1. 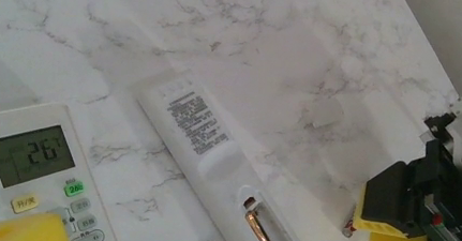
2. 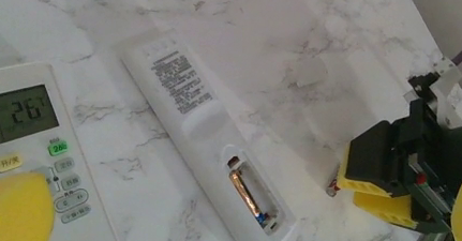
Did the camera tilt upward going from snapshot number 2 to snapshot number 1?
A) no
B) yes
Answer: B
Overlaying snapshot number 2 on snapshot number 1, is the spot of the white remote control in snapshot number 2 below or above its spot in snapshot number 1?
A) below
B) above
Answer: B
